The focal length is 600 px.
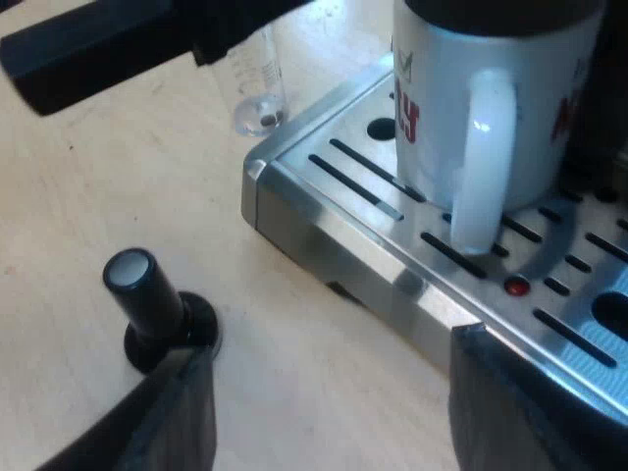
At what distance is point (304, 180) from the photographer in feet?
1.017

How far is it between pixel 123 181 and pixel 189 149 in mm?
49

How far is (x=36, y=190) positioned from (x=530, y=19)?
1.096ft

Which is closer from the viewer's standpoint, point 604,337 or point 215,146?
point 604,337

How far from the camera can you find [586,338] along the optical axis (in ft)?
0.800

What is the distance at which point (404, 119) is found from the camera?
0.268 m

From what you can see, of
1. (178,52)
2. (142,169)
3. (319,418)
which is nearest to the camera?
(178,52)

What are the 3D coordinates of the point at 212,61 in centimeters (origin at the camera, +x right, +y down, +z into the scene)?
(-3.3, -5.5, 17.9)

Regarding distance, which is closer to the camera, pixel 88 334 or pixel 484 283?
pixel 484 283

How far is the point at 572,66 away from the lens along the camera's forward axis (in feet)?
0.729

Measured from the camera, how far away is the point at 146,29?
166 millimetres

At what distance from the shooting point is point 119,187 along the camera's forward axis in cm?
40.0

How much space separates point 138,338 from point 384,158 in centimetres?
15.8

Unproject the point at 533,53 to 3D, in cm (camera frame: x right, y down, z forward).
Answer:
(7.3, -6.7, 21.1)

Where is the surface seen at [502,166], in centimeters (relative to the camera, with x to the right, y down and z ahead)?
(6.2, -2.8, 20.7)

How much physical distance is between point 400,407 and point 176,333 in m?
0.118

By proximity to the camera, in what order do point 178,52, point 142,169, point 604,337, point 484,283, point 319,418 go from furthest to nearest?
point 142,169
point 319,418
point 484,283
point 604,337
point 178,52

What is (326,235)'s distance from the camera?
0.298m

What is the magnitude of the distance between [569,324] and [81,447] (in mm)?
216

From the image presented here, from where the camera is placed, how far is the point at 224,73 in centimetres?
38.3

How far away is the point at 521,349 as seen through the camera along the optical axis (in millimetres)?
244

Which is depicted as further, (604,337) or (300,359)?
(300,359)

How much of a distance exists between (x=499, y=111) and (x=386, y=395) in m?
0.152
